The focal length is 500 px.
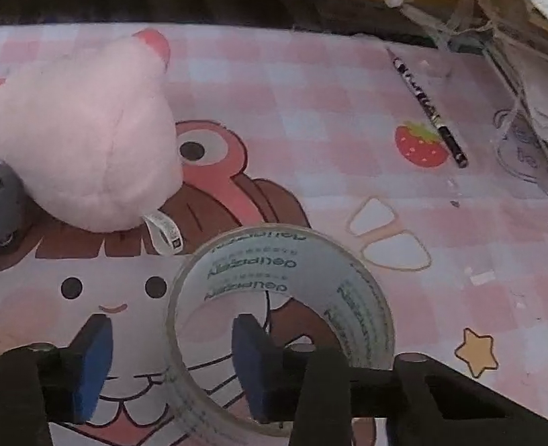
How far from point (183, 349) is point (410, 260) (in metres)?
0.124

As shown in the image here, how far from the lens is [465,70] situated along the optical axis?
1.270ft

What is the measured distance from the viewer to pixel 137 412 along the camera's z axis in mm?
178

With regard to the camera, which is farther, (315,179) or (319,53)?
(319,53)

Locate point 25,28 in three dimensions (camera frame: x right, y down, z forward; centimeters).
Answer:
(-17.7, -14.4, 31.6)

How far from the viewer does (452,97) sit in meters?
0.356

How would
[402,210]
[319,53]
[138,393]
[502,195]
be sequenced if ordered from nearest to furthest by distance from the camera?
[138,393] < [402,210] < [502,195] < [319,53]

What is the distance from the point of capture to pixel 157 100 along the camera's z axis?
7.55 inches

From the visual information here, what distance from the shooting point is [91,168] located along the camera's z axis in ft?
0.583

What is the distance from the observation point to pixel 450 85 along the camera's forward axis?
14.37 inches

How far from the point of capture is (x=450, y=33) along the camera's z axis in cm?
38.0

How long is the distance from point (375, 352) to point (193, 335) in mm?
76

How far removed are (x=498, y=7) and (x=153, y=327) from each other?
33.1 centimetres

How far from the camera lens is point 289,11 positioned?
0.496 m

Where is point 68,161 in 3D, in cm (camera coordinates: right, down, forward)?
(-7.7, -2.3, 17.6)

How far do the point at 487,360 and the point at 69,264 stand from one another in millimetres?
203

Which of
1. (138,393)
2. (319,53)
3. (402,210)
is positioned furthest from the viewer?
(319,53)

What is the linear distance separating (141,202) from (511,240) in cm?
21.3

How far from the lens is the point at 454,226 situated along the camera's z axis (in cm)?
27.4

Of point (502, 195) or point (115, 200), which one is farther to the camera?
point (502, 195)

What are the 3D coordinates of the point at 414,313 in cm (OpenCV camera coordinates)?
(6.9, 4.3, 23.3)

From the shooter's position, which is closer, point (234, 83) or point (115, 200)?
point (115, 200)

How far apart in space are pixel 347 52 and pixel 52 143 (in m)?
0.255
